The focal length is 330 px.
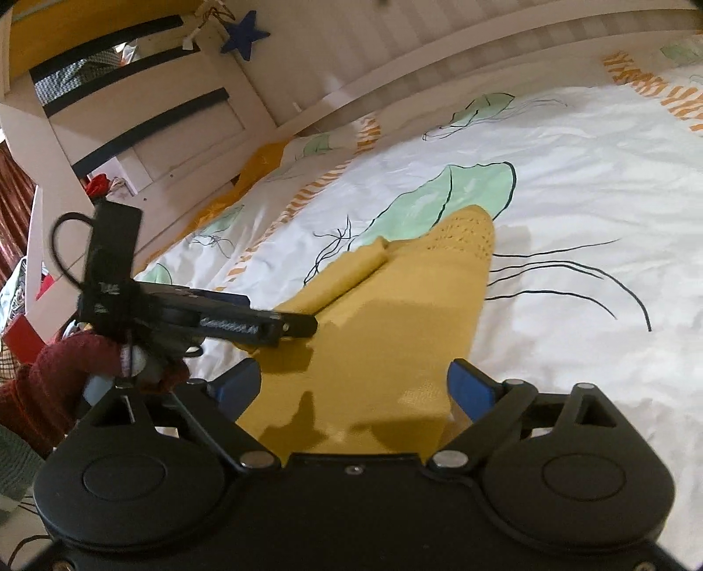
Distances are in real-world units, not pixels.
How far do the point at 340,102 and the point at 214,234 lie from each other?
683 millimetres

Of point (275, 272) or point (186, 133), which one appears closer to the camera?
point (275, 272)

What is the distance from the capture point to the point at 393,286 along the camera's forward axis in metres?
0.212

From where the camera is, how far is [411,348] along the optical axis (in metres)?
0.170

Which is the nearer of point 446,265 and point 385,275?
point 446,265

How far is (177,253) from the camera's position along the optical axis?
0.688 metres

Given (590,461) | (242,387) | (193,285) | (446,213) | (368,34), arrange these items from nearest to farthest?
(590,461), (242,387), (446,213), (193,285), (368,34)

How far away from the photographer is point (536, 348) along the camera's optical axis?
14.9 cm

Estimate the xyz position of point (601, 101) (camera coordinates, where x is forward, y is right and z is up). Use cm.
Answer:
(35.8, 40.6, 30.9)

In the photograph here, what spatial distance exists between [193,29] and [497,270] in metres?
1.449

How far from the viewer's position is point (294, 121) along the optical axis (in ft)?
3.820

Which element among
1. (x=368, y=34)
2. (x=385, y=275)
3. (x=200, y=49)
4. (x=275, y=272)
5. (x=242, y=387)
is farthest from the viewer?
(x=200, y=49)

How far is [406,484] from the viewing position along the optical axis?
0.051m

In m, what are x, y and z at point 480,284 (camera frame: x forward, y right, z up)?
(0.185, 0.074, 0.003)

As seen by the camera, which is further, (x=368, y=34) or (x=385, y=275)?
(x=368, y=34)

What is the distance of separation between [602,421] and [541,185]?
270 mm

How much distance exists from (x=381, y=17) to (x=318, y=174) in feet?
1.971

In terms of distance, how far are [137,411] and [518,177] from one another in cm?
36.2

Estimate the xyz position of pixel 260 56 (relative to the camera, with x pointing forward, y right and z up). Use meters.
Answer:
(1.050, -0.388, 0.950)

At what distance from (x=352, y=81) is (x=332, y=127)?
7.85 inches

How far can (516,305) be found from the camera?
181mm

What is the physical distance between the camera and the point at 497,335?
172 millimetres

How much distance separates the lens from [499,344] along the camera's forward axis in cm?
16.7
